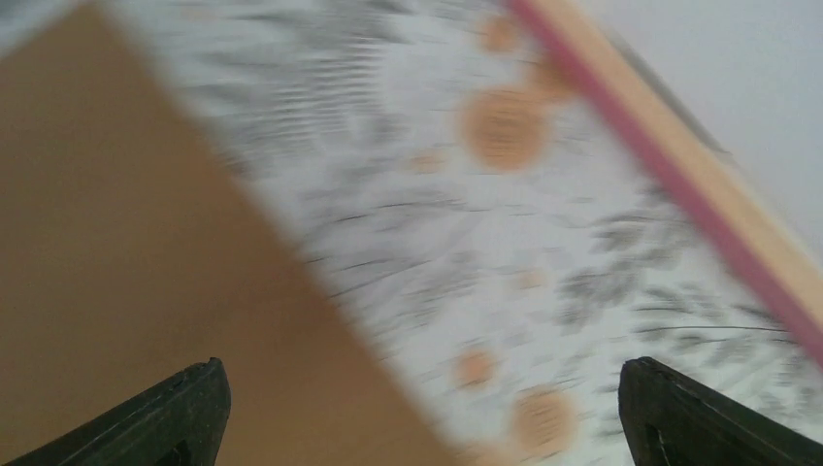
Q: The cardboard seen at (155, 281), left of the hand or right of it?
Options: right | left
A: left
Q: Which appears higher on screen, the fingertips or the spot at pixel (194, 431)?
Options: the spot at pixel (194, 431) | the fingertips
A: the fingertips
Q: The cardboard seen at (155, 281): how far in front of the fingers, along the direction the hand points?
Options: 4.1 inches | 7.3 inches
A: 4.1 inches
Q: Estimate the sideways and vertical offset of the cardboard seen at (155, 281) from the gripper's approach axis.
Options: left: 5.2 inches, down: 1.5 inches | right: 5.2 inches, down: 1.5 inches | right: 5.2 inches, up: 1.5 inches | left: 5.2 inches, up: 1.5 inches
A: left: 5.2 inches, down: 1.5 inches
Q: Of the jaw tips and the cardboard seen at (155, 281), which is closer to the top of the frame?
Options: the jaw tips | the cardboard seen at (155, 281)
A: the cardboard seen at (155, 281)
